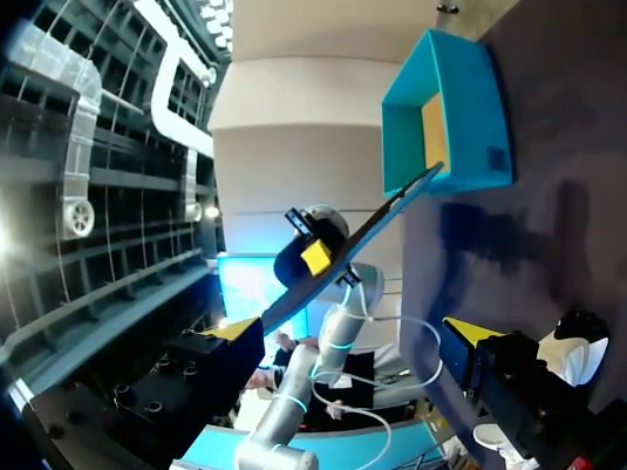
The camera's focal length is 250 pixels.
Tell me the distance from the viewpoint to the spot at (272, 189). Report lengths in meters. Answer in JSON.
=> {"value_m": 1.845}
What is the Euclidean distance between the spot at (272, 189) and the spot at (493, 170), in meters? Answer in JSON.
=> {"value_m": 1.666}
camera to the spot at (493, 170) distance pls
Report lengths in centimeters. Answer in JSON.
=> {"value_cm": 31.1}
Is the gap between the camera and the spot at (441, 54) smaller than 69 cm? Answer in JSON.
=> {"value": true}
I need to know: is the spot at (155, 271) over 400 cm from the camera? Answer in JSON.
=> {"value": true}
